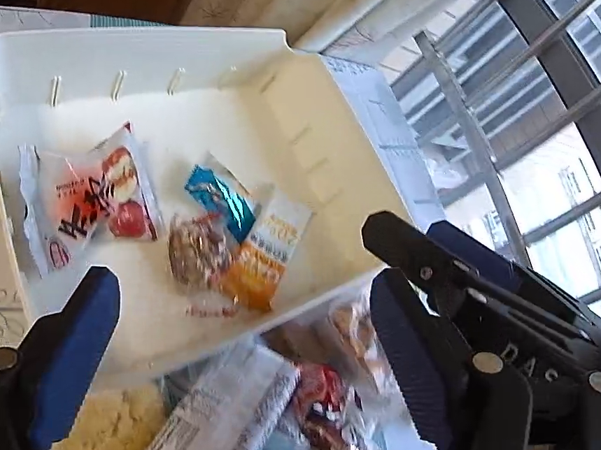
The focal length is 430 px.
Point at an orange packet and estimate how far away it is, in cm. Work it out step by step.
Location: (267, 256)
Edge pixels: (243, 239), (289, 264)
Size in pixels = √((289 − 243)² + (264 − 239)²) = 52 px
Physical size ≈ 4.6 cm
Distance = focal length × physical size ÷ size in pixels = 430 × 4.6 ÷ 52 = 38.0 cm
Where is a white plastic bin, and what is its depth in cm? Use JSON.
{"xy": [131, 36], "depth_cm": 32.9}
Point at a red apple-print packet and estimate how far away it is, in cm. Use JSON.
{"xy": [96, 200], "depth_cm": 28.0}
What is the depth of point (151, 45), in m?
0.350
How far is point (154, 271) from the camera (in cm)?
32.5
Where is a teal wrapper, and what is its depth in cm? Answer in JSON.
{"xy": [221, 200], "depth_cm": 36.3}
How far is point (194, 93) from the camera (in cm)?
43.8
